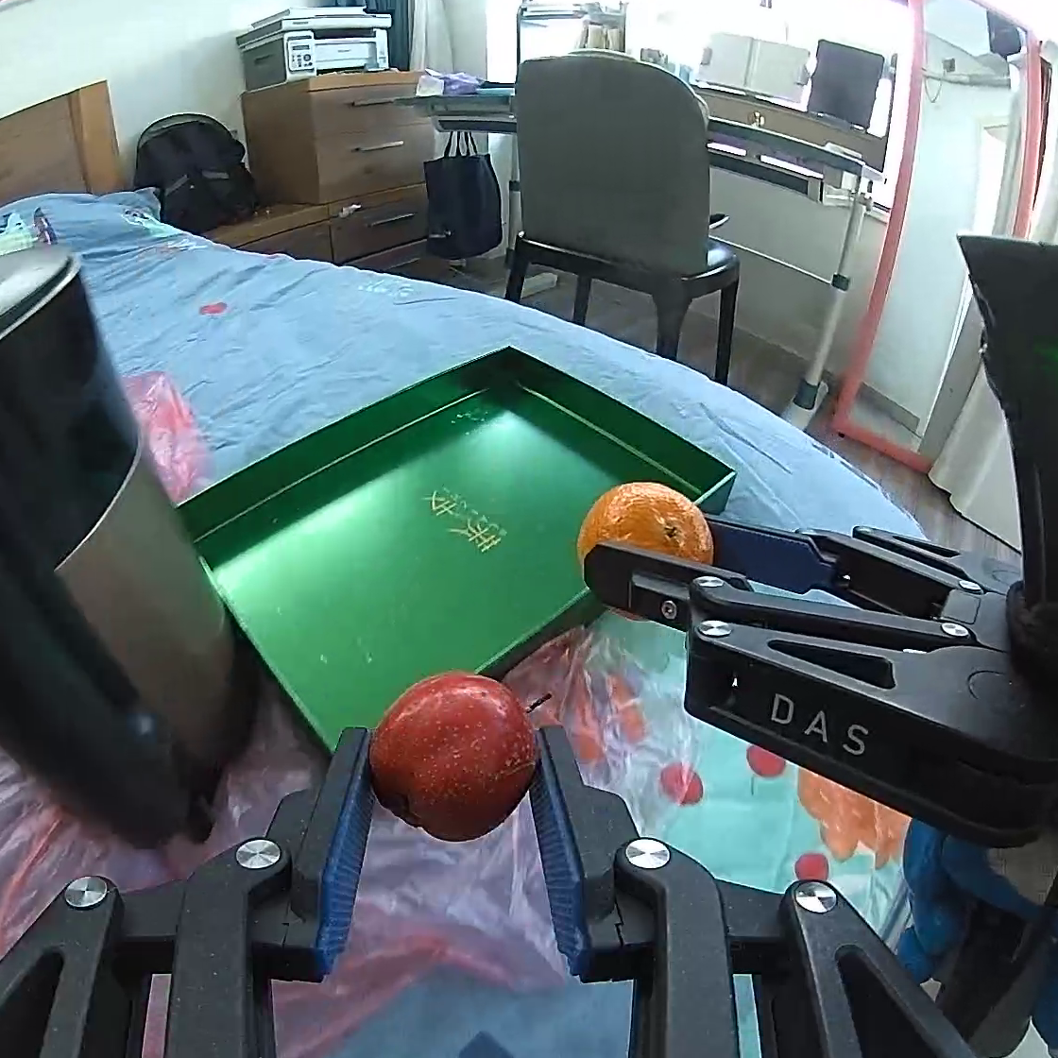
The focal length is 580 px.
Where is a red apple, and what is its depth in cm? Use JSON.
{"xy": [453, 754], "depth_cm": 10.0}
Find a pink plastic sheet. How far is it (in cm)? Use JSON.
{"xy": [1, 836], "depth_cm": 22.3}
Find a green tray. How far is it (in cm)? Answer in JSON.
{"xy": [293, 639], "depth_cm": 31.2}
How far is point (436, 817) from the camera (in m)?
0.10
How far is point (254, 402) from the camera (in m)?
0.47
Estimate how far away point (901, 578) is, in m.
0.13
